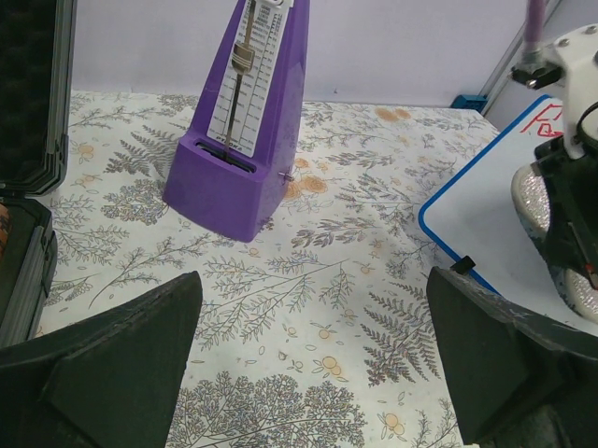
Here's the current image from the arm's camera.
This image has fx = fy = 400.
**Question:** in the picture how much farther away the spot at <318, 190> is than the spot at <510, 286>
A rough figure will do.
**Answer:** 0.07m

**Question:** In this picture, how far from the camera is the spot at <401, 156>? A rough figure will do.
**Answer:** 0.56m

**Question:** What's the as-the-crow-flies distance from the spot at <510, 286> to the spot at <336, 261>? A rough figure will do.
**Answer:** 0.17m

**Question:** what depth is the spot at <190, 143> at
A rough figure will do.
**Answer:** 0.34m

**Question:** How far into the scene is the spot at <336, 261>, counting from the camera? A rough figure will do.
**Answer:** 0.38m

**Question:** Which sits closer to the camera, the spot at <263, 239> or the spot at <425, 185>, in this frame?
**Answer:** the spot at <263, 239>

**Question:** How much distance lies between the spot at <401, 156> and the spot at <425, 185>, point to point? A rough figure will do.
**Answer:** 0.06m

